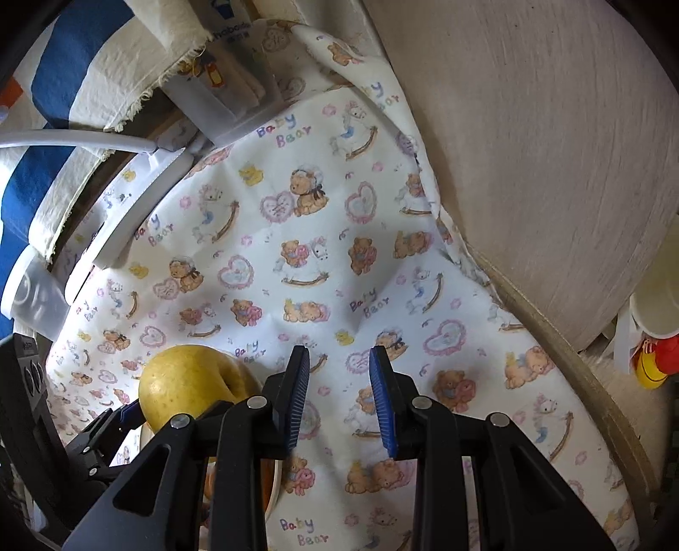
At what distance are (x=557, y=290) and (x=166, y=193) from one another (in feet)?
0.99

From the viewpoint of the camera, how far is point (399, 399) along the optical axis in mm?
84

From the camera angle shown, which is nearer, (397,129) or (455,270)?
(397,129)

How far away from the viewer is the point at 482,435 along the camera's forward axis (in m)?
0.07

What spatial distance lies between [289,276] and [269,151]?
10.8 centimetres

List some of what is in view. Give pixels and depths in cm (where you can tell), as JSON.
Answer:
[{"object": "clear cup", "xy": [34, 297]}, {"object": "apple", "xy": [187, 390], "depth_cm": 12.5}, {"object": "plate", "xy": [276, 483], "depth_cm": 13.2}]

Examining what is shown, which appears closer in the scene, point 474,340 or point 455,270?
point 474,340

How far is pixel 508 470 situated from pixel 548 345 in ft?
0.49

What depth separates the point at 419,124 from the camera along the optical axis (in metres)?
0.17

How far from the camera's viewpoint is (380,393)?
0.09 metres

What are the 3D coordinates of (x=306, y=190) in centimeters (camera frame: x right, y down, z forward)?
(-2.6, -7.4, 19.1)

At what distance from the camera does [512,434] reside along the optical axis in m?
0.06

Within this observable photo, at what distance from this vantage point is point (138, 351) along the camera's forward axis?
232 mm

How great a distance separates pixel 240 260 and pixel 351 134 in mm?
142

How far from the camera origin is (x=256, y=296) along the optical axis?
24.1cm

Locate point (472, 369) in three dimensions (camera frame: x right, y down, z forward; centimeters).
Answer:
(9.4, 5.9, 16.0)

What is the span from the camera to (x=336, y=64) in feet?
0.45

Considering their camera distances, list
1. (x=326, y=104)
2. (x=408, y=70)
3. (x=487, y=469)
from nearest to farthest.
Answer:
(x=487, y=469) < (x=408, y=70) < (x=326, y=104)
